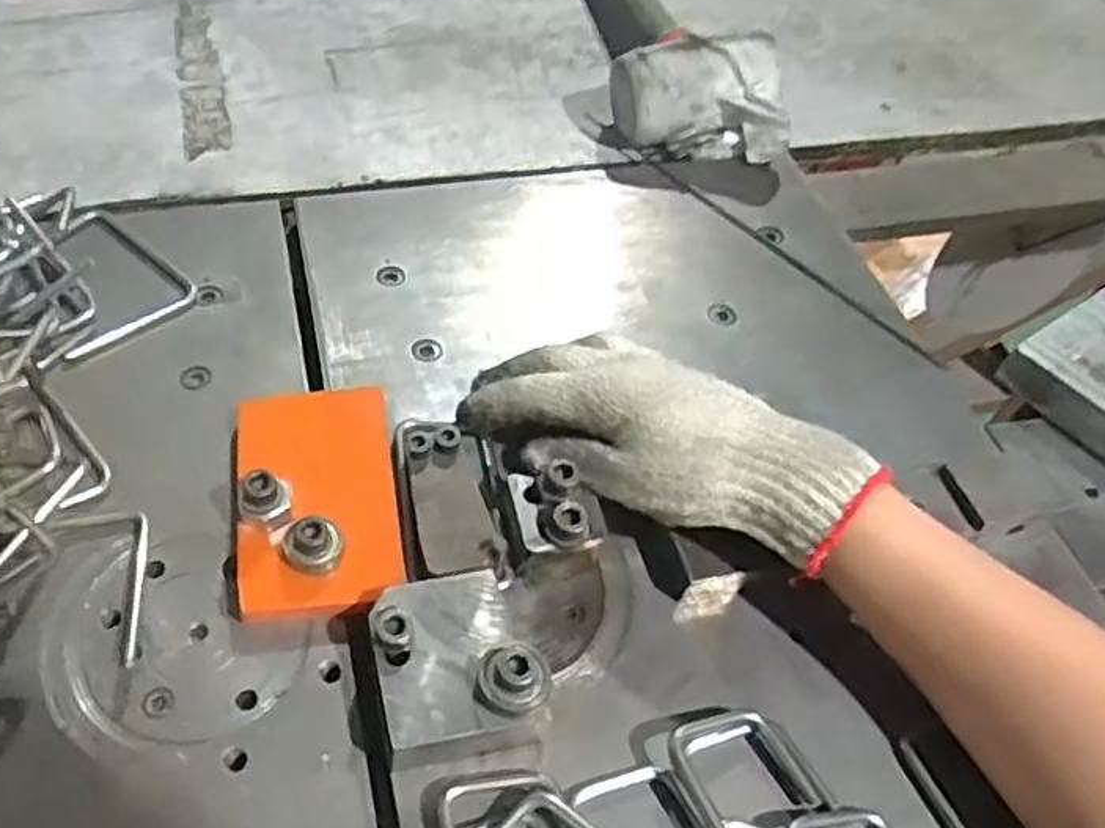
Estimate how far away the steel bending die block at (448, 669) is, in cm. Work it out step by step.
Endpoints: (444, 577), (479, 751)
True size ≈ 7.5 cm
Size in pixels = √((479 − 444)² + (751 − 577)²) = 177 px
Focal length ≈ 900 px
Depth = focal length × true size ÷ size in pixels = 900 × 7.5 ÷ 177 = 38.1 cm
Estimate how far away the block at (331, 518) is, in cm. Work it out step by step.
Endpoints: (319, 390), (319, 613)
True size ≈ 10.9 cm
Size in pixels = 613 − 390 = 223 px
Depth = focal length × true size ÷ size in pixels = 900 × 10.9 ÷ 223 = 44.0 cm
